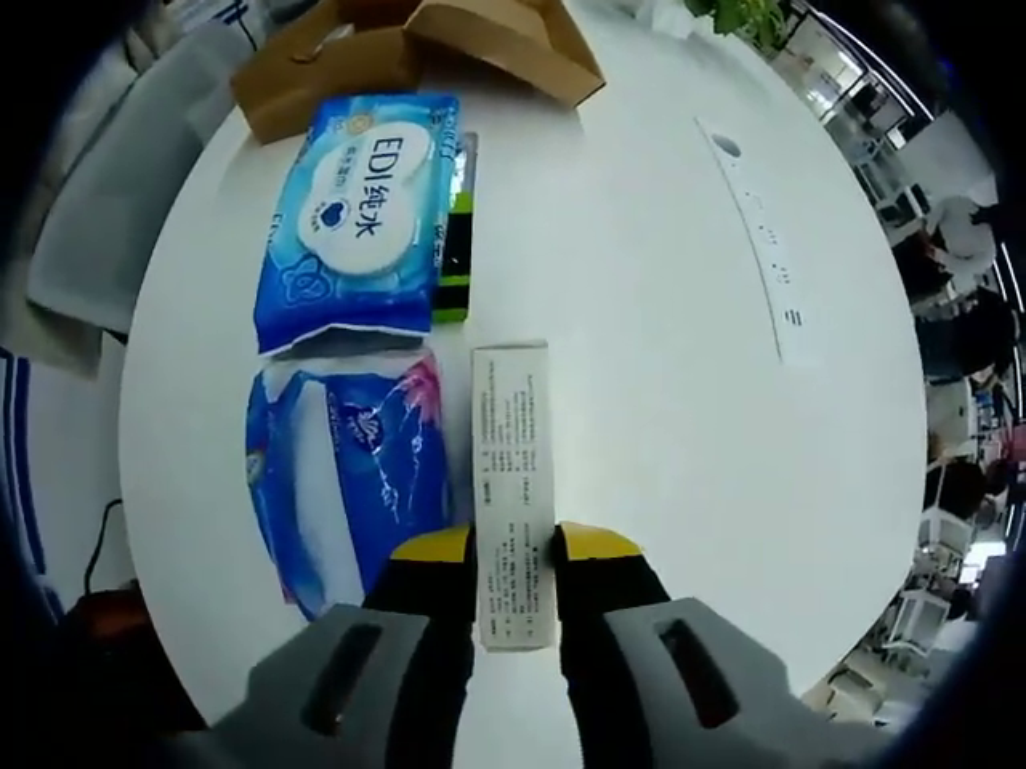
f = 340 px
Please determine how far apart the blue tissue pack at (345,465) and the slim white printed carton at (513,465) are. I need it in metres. About 0.062 m, straight-line.
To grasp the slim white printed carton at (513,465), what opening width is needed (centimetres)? About 2.8 cm, judging by the image.
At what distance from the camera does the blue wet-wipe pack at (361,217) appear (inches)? The camera is 5.9 in from the blue wet-wipe pack at (361,217).
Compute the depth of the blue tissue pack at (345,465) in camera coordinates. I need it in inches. That's 4.3 in.
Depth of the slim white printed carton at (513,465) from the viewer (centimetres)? Roughly 11.7 cm from the viewpoint.
